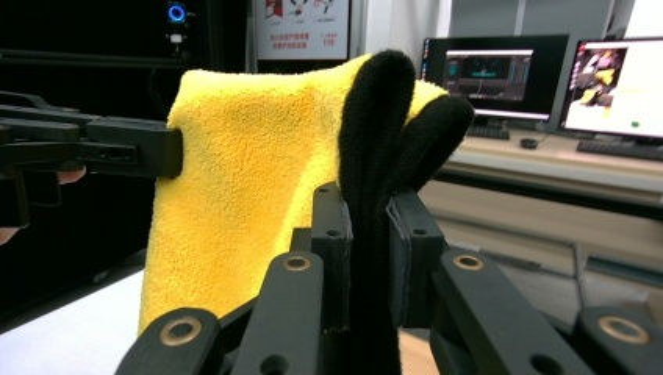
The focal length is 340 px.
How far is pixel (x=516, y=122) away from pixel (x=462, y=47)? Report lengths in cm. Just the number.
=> 45
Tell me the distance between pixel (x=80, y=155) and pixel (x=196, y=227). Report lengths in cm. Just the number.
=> 6
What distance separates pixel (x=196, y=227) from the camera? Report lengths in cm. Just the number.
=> 16
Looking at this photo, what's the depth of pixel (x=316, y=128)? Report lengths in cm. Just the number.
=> 13
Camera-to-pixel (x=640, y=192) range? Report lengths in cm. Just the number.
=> 105
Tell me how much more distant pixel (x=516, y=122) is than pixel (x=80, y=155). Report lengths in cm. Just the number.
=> 149
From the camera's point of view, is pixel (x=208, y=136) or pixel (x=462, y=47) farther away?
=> pixel (x=462, y=47)
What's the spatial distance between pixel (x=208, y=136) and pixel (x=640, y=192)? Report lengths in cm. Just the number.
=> 136
